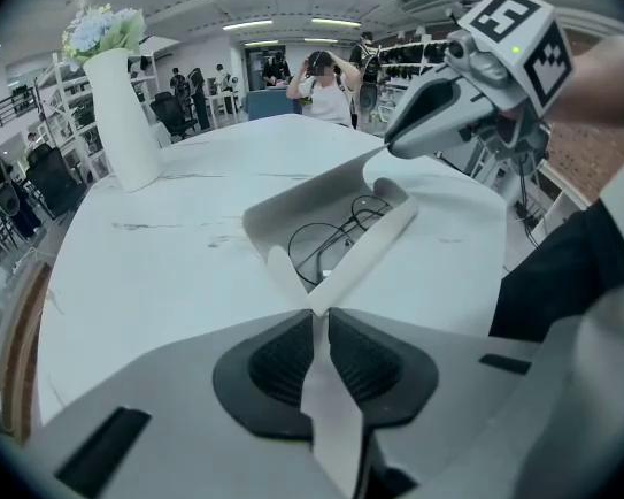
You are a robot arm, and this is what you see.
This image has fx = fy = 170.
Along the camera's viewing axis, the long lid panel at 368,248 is one hundred thirty-nine millimetres out.
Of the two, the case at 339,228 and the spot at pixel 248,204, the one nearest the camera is the case at 339,228.
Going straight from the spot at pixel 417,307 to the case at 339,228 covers ninety-eight millimetres.
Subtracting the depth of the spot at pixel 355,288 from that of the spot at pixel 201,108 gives two thousand five hundred nineteen millimetres.
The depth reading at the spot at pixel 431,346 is one hundred seven millimetres.
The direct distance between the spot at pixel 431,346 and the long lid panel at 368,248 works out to ninety-two millimetres.
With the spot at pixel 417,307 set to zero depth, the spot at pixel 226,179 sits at one hundred sixteen millimetres.
